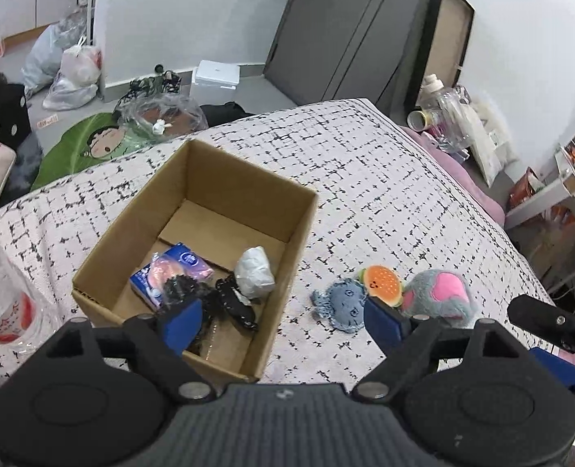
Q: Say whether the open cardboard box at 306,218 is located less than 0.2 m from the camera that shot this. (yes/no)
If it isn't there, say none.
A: no
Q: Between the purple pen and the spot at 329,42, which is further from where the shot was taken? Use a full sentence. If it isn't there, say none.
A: none
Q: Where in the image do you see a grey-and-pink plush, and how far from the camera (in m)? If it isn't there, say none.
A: 438,293, 0.313 m
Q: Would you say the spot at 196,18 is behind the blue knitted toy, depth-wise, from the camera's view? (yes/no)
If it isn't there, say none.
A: yes
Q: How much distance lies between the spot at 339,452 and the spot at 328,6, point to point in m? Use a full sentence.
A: The segment joining the spot at 339,452 and the spot at 328,6 has a length of 1.534 m.
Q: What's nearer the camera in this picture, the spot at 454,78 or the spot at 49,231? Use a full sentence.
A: Of the spot at 454,78 and the spot at 49,231, the lower depth value goes to the spot at 49,231.
